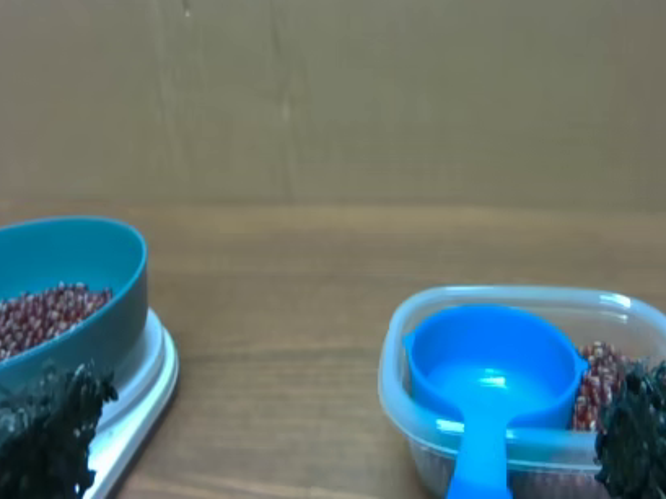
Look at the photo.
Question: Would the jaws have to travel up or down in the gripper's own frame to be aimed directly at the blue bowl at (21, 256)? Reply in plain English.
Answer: In the gripper's frame, pointing straight at the blue bowl at (21, 256) requires the gripper to move down.

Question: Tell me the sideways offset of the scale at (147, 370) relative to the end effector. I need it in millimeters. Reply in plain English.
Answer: To line the gripper up with the scale, it needs to move 133 mm to the left.

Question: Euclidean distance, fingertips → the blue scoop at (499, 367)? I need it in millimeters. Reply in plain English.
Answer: The blue scoop at (499, 367) is located 241 mm from the end effector's fingertips.

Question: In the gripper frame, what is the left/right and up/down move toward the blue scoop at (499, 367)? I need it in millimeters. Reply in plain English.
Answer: To center the blue scoop at (499, 367) on the tool axis, the gripper moves 82 mm to the right and 147 mm down.

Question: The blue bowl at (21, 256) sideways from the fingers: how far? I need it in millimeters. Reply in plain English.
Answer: The TCP must translate sideways to align with the blue bowl at (21, 256), by 242 mm to the left.

